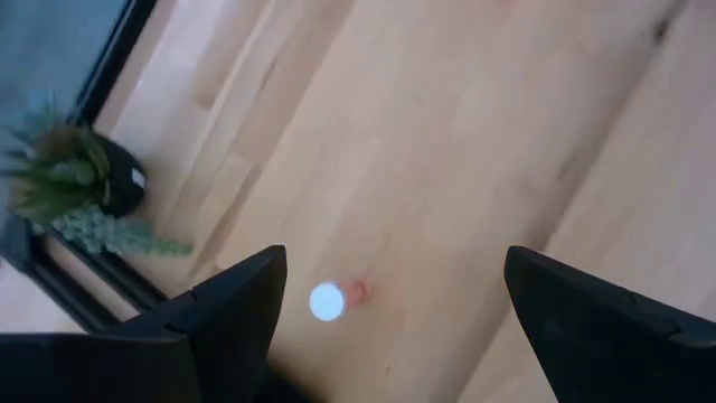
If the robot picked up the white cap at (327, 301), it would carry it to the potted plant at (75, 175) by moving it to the left in the frame.
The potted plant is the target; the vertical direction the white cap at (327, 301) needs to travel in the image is up.
